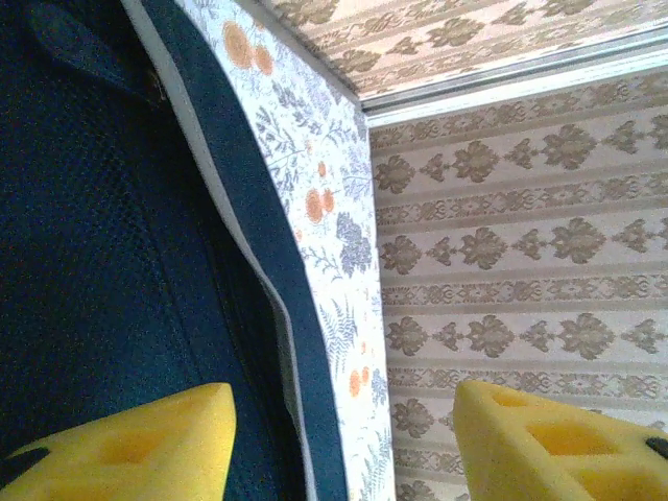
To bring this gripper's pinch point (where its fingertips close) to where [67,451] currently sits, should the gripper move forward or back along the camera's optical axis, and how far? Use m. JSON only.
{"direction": "back", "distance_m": 0.031}

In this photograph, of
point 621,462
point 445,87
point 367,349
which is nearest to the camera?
point 621,462

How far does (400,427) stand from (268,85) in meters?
0.589

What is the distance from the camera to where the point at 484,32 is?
0.522 m

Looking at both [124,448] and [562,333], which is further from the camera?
[562,333]

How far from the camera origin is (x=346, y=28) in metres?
0.489

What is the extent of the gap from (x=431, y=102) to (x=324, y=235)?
333mm

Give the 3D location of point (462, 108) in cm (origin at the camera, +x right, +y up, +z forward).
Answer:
(20.5, 23.4, 66.2)

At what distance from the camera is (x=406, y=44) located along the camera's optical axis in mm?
536

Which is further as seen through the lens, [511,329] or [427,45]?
[511,329]

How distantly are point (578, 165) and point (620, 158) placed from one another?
5.3 centimetres

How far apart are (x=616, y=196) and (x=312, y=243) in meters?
0.451

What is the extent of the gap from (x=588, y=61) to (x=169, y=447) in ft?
2.298

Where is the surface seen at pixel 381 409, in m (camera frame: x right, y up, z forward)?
(0.067, -0.241, 0.617)

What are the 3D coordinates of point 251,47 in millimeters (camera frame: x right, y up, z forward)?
(-80, 189, 375)

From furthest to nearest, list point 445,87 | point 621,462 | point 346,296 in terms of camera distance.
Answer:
1. point 445,87
2. point 346,296
3. point 621,462

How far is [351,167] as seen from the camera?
584mm

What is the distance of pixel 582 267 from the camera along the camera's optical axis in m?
0.596

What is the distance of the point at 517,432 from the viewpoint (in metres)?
0.066

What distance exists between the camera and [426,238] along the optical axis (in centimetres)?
69.0

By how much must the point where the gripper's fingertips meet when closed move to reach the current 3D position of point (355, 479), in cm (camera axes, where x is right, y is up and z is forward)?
(2.1, -25.3, 41.5)

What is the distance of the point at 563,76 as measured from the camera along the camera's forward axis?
590 mm

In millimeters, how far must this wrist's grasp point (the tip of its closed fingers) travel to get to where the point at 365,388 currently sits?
499

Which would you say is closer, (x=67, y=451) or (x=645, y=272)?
(x=67, y=451)

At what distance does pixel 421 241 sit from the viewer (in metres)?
0.694

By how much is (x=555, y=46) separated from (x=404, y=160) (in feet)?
0.888

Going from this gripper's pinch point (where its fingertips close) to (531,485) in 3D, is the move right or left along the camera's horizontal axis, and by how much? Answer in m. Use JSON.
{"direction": "right", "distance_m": 0.026}
